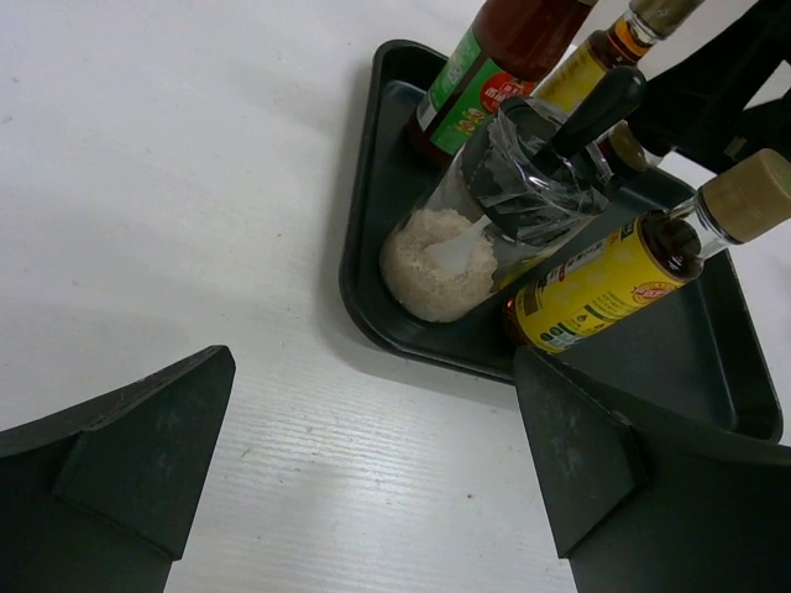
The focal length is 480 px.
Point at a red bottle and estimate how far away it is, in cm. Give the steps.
Location: (514, 42)
Opposite edges: (458, 45), (530, 92)
Size in the image = √((530 - 458)² + (92 - 45)²) = 86 px
Actual size ≈ 4.9 cm
Depth = focal length · actual size / size in the image = 480 · 4.9 / 86 = 27.3 cm
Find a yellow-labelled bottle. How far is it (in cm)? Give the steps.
Location: (649, 258)
Opposite edges: (634, 221), (672, 290)
Size in the image = √((672 - 634)² + (290 - 221)²) = 79 px
Actual size ≈ 3.5 cm
Depth = focal length · actual size / size in the image = 480 · 3.5 / 79 = 21.3 cm
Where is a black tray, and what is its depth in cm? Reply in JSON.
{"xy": [687, 355], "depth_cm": 36.4}
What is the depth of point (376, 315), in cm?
25.6
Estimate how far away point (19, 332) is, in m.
0.18
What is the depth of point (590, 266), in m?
0.23
